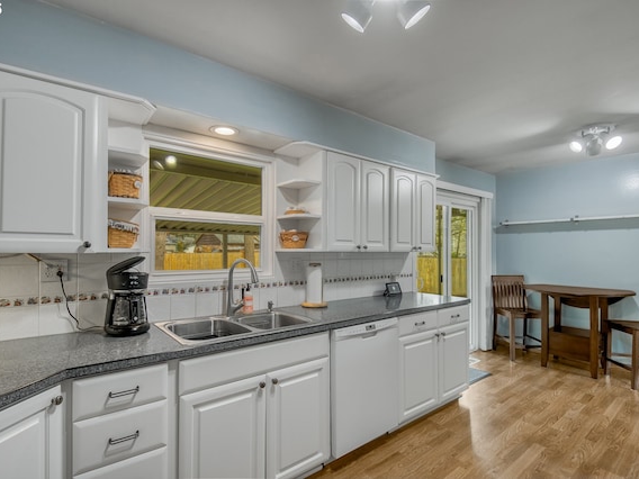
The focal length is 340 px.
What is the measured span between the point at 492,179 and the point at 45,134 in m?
5.15

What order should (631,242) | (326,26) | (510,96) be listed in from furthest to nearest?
(631,242)
(510,96)
(326,26)

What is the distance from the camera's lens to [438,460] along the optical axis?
2.21m

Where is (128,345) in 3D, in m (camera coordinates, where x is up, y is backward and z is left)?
(-0.48, -1.52, 0.86)

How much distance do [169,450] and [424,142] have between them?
3.28 m

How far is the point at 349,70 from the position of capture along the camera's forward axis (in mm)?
2211

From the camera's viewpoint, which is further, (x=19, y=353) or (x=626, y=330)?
(x=626, y=330)

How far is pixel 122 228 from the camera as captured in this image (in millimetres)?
1706

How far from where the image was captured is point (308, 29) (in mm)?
1806

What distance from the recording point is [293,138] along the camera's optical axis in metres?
2.41

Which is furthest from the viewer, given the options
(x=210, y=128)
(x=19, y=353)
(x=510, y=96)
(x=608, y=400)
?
(x=608, y=400)

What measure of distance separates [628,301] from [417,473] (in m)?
3.57

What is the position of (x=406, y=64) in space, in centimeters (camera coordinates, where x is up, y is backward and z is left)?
(109, -215, -54)

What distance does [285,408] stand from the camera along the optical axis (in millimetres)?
1830

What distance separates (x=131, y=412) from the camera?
1.37 meters

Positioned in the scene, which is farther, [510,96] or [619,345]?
[619,345]

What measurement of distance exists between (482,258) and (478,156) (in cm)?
140

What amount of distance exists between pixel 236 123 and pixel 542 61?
6.25ft

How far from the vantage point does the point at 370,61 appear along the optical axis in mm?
2113

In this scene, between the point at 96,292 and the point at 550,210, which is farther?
the point at 550,210

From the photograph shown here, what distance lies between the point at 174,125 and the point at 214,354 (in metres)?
1.39

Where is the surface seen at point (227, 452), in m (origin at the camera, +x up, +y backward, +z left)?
(-1.01, -1.62, 0.44)

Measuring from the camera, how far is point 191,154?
2239 mm
